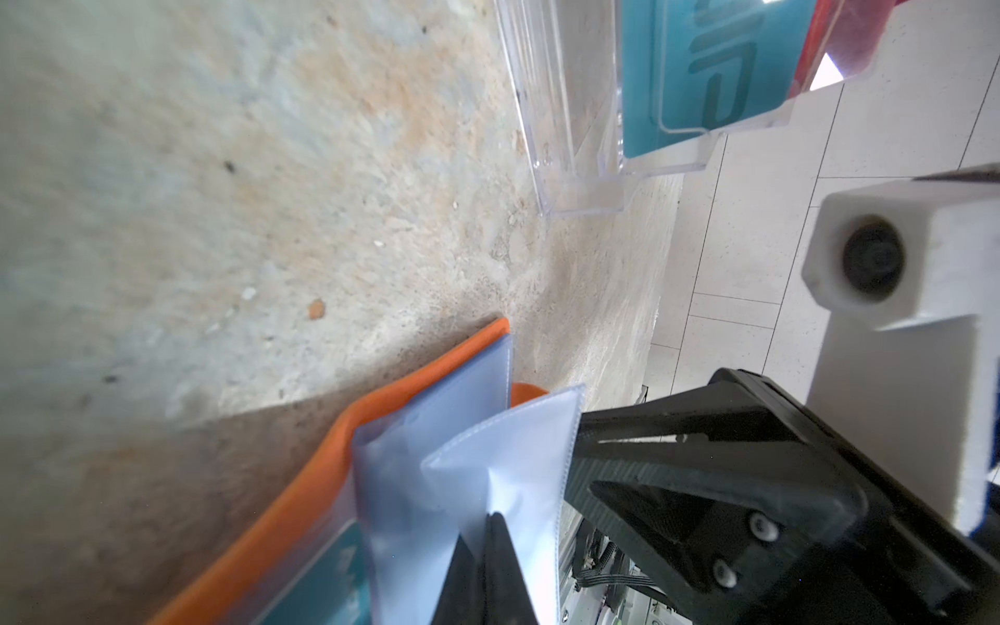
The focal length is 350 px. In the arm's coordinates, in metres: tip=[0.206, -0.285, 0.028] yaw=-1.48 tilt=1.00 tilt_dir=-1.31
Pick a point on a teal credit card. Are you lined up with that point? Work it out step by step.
Teal credit card: at (710, 55)
Spot straight below the gripper: (436, 511)
Gap right in the image ≈ 0.086 m
Gap up in the image ≈ 0.121 m
Image right, in the arm's axes = (cos(yaw), sin(yaw)) = (cos(-1.48), sin(-1.48)) = (0.091, -0.996)
Image up, in the arm's axes = (-sin(yaw), cos(yaw)) = (0.996, 0.091)
Move = gap right · image right + gap up · image up = 0.086 · (0.091, -0.996) + 0.121 · (0.996, 0.091) = (0.128, -0.075) m
Goal = tip + move = (0.206, -0.285) + (0.128, -0.075) = (0.334, -0.360) m
Length of the move = √(0.128² + (-0.075)²) = 0.148 m
Lined up (within 0.02 m)? 0.148 ≥ 0.02, so no
